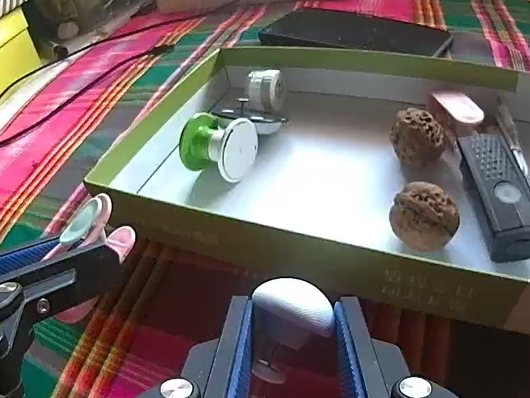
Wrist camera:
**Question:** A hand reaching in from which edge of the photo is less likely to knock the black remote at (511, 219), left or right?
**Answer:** Left

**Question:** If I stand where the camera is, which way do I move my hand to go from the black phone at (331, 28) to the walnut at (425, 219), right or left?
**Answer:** Right

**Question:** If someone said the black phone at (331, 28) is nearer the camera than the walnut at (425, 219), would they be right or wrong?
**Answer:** Wrong

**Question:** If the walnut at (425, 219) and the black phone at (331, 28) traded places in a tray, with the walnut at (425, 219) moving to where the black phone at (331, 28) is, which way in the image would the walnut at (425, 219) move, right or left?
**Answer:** Left

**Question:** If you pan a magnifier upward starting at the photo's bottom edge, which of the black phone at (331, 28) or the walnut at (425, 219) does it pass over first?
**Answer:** The walnut

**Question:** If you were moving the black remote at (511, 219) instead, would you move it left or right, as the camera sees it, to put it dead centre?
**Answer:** Left

